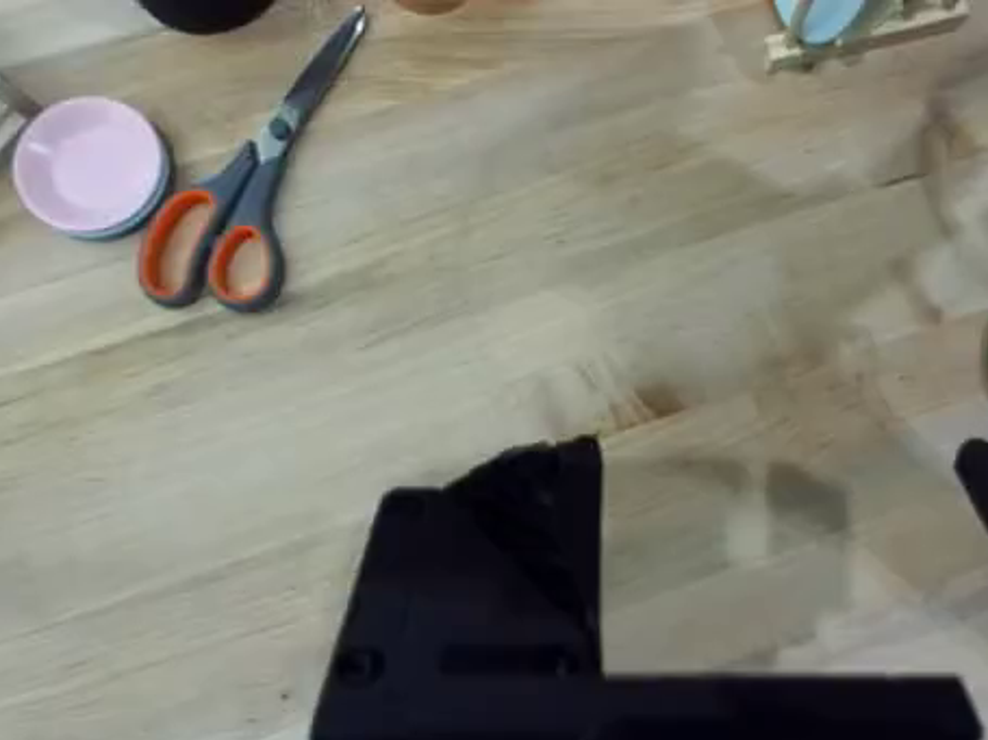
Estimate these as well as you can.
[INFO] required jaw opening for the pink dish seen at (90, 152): 8.3 cm
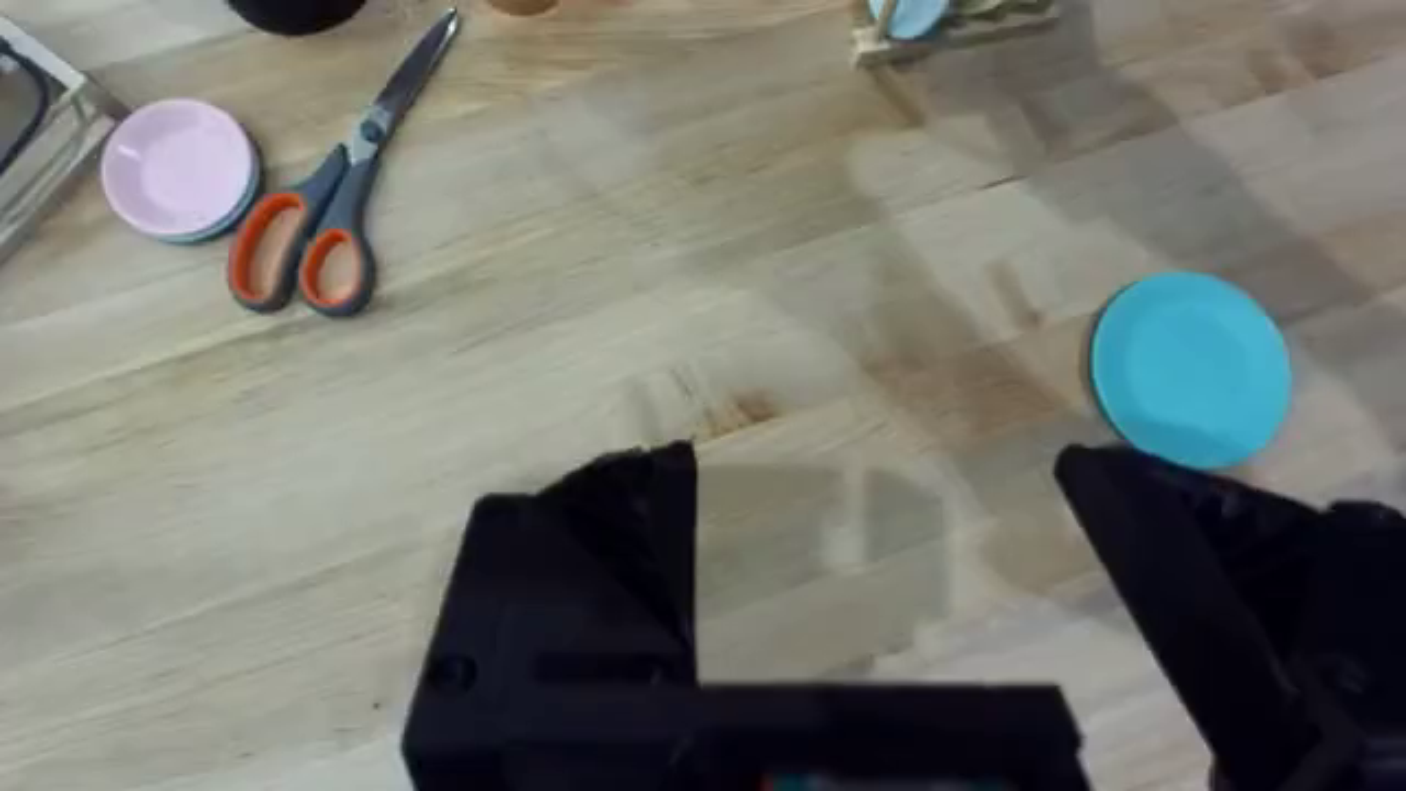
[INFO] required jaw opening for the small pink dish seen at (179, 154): 8.0 cm
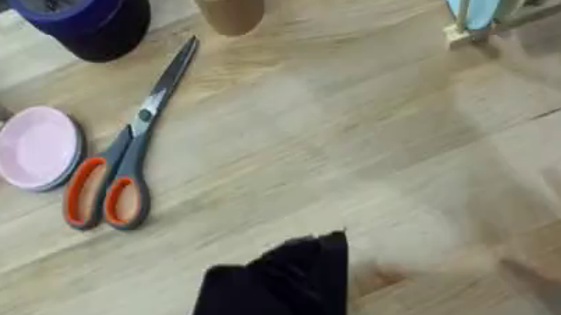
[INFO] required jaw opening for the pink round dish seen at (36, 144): 8.0 cm
